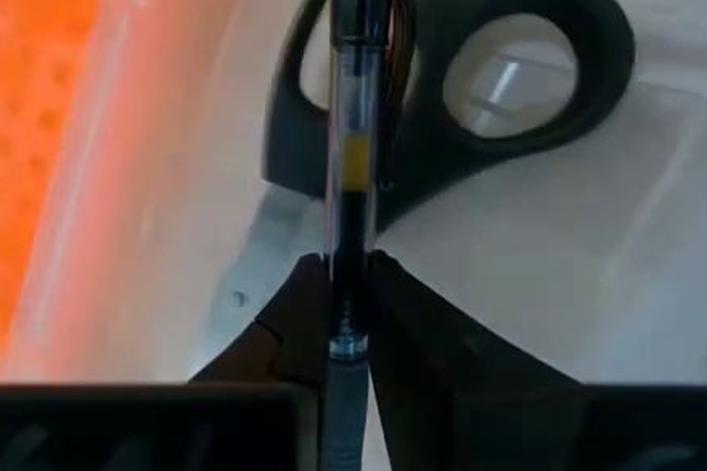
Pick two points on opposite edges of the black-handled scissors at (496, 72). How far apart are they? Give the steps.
Physical size ~ 4.0 cm
Opposite edges: (419, 62), (625, 89)
Size in pixels = sqrt((625 - 419)**2 + (89 - 62)**2) = 208 px
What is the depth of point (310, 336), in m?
0.069
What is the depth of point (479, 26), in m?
0.111
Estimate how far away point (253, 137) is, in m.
0.145
